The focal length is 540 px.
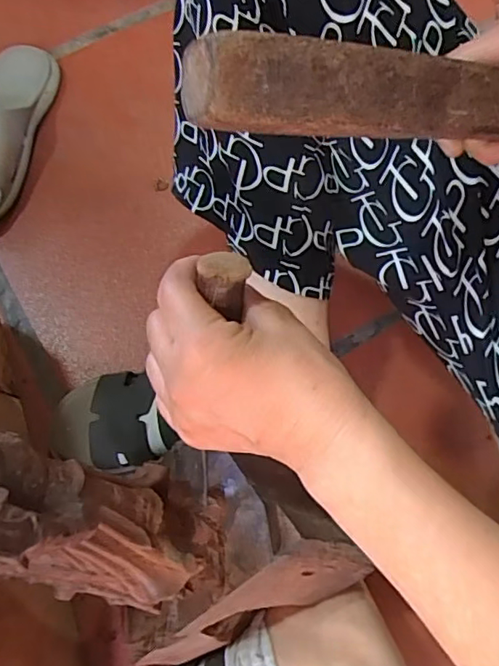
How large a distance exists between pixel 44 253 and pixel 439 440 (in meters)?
0.457

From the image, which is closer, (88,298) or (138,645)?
(138,645)

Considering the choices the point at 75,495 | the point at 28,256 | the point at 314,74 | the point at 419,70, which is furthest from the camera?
the point at 28,256

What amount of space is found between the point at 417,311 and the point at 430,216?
75 millimetres

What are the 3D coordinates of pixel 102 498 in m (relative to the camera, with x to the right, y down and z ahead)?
(-0.079, 0.088, 0.290)

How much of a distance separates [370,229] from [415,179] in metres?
0.054

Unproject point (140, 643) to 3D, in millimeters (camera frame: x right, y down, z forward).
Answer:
(-75, 212, 377)

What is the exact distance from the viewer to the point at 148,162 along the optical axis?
624mm

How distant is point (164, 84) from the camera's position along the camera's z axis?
0.653 m

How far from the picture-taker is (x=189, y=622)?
35.4cm

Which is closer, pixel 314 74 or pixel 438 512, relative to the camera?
pixel 314 74

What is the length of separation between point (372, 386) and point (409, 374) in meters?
0.039

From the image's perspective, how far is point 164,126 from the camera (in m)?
0.640

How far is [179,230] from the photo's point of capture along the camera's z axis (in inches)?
23.16

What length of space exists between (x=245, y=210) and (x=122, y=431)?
0.215 m

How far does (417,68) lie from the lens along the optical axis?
22.4 cm

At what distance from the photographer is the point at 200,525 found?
348 mm

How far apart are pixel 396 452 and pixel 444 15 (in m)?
0.287

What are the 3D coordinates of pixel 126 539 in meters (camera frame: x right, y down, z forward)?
(-0.067, 0.112, 0.297)

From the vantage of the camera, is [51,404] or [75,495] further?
[51,404]

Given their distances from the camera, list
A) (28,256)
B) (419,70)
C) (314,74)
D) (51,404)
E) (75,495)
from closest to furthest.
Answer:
(314,74) → (419,70) → (75,495) → (51,404) → (28,256)

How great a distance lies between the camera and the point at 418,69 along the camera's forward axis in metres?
0.224

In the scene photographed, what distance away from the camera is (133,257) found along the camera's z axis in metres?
0.587
